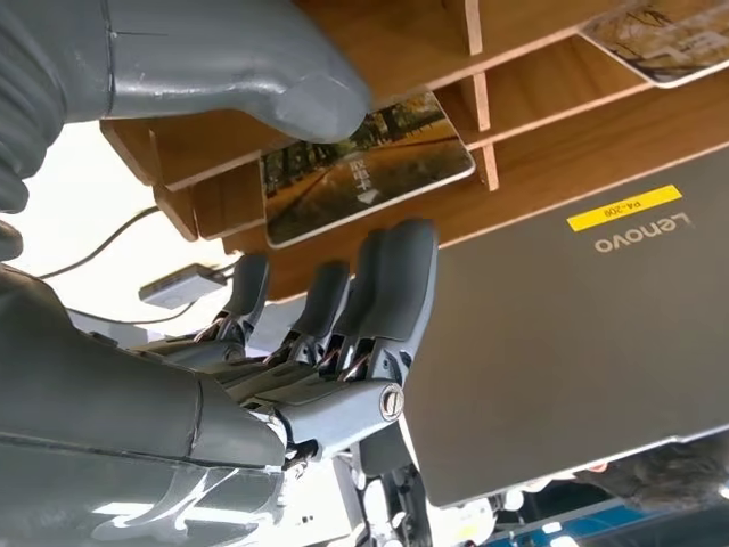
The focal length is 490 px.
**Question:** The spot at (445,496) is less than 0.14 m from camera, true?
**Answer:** nope

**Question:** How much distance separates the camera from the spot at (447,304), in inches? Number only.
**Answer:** 12.2

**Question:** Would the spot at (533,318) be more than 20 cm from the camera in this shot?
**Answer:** yep

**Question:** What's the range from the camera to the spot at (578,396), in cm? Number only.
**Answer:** 25.9

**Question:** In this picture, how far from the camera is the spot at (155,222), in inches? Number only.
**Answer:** 14.2

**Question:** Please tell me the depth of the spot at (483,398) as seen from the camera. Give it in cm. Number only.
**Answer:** 27.0

